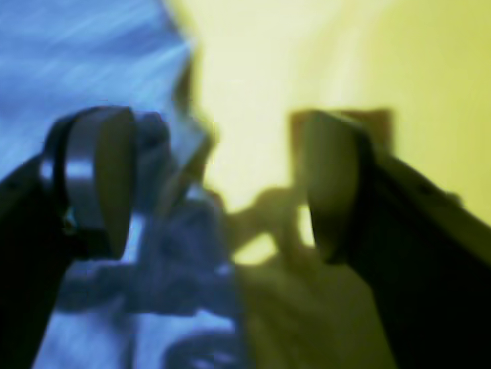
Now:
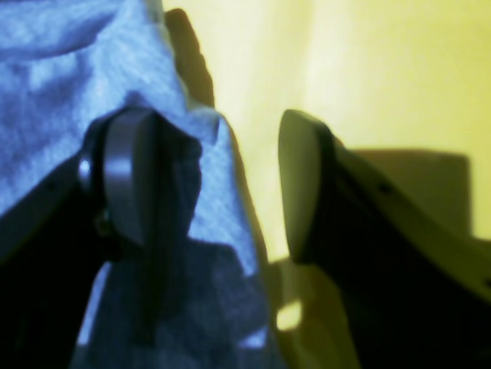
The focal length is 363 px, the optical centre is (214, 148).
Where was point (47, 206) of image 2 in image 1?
on the gripper
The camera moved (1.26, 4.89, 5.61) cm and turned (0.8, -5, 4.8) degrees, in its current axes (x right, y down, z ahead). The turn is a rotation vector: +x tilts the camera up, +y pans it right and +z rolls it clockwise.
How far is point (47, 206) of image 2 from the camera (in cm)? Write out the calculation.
In image 1: it moves with the camera, so can't triangulate
Estimated depth ≈ 7.3 cm
